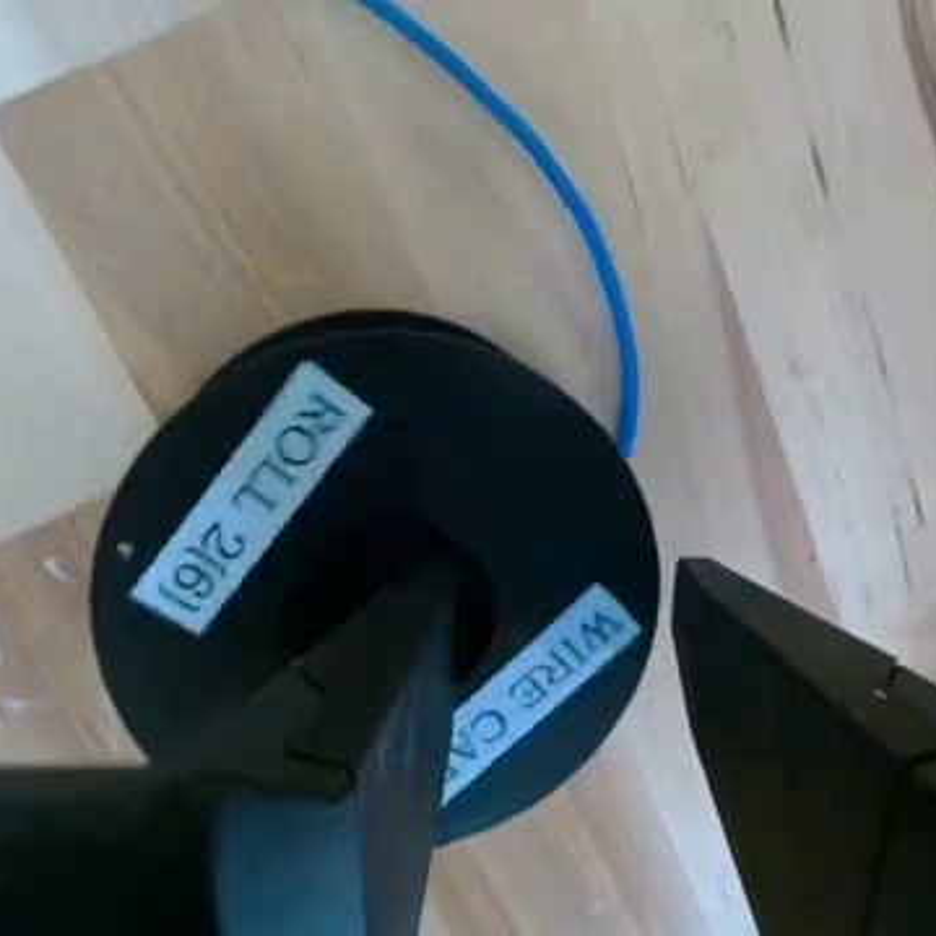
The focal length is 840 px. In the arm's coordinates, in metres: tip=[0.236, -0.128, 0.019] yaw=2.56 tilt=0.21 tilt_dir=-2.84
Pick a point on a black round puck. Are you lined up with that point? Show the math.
Black round puck: at (365, 557)
Going straight down, the gripper lands at: (569, 601)
Offset right in the image: about -0.026 m
Offset up in the image: about 0.009 m
Image right, in the arm's axes = (cos(yaw), sin(yaw)) = (cos(2.56), sin(2.56)) = (-0.836, 0.549)
Image up, in the arm's axes = (-sin(yaw), cos(yaw)) = (-0.549, -0.836)
Move = offset right * image right + offset up * image up = -0.026 * (-0.836, 0.549) + 0.009 * (-0.549, -0.836) = (0.017, -0.022) m
New position = tip + move = (0.236, -0.128) + (0.017, -0.022) = (0.253, -0.150) m
Length of the move = sqrt(0.017^2 + (-0.022)^2) = 0.028 m
Lined up (within 0.02 m)? 0.028 >= 0.02, so no
